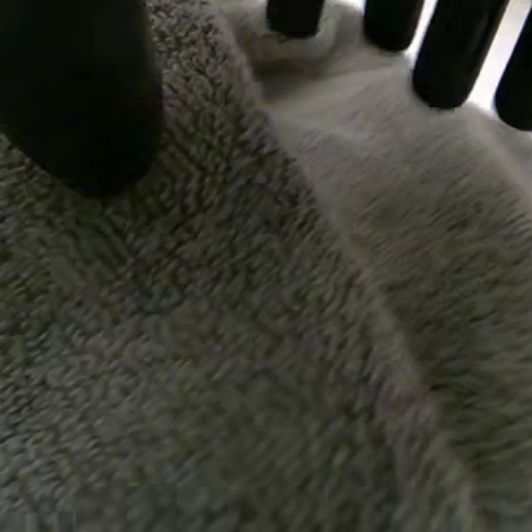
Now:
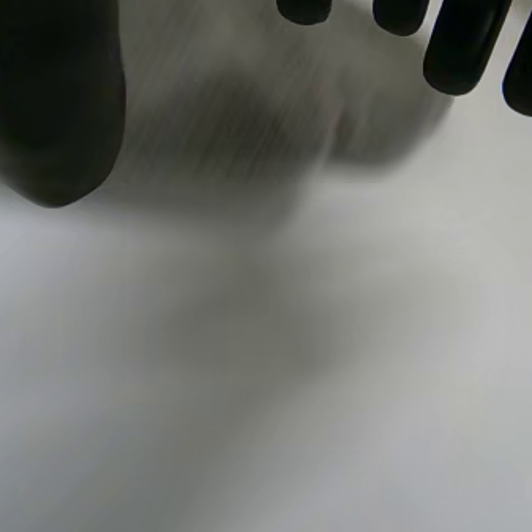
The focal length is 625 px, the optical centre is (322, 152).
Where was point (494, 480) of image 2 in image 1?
out of view
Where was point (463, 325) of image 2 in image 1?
out of view
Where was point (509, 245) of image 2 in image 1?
out of view
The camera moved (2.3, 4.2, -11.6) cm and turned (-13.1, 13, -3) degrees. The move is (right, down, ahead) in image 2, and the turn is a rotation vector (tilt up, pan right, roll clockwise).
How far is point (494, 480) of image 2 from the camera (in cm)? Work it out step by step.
Same point in image 1: out of view, so can't triangulate
Depth ≈ 28.7 cm
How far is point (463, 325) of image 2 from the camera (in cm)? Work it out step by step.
Same point in image 1: out of view, so can't triangulate
Depth ≈ 34.0 cm
